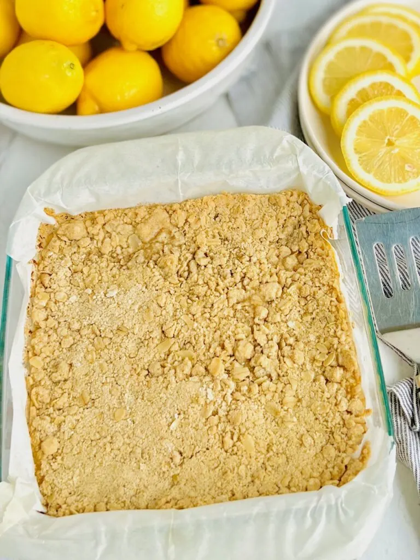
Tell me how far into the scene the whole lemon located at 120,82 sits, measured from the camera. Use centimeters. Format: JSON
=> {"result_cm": 59.3}
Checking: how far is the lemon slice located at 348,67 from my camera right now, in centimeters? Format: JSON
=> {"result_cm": 62.9}
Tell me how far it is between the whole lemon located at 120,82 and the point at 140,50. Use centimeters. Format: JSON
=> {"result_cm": 2.9}
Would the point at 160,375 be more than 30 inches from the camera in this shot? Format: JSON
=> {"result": false}
